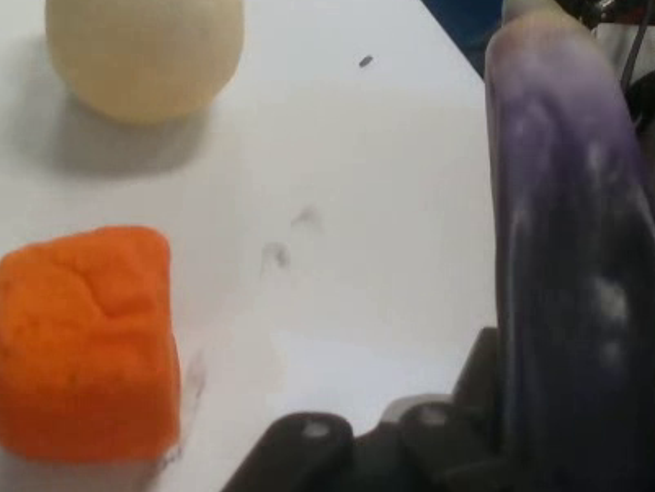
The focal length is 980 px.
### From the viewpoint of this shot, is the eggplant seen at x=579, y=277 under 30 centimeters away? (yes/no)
yes

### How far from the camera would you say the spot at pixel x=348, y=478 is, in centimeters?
About 13.8 centimeters.

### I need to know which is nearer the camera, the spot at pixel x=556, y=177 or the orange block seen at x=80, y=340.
The closer one is the spot at pixel x=556, y=177.

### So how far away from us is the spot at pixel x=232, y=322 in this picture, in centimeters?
About 33.0 centimeters from the camera.

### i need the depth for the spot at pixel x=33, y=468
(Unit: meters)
Somewhere near 0.290 meters.

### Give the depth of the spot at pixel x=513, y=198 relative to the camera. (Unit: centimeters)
16.8 centimeters, roughly.

